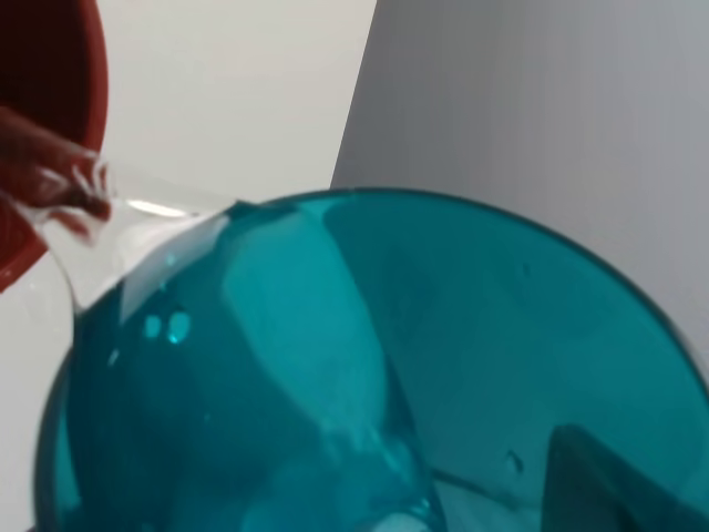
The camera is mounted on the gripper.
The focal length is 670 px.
When the point at <287, 45> and the point at <491, 93> are compared by distance to the camera, the closer is the point at <287, 45>.
The range from the camera to the point at <525, 94> is 45.7 cm.
The point at <519, 96> lies at roughly 45.8 cm from the camera.
In this image, the depth of the point at <293, 59> is roughly 27.8 cm.
The point at <688, 78> has a depth from the camera of 41.6 cm.
In this image, the depth of the point at <384, 154> is roughly 49.3 cm.
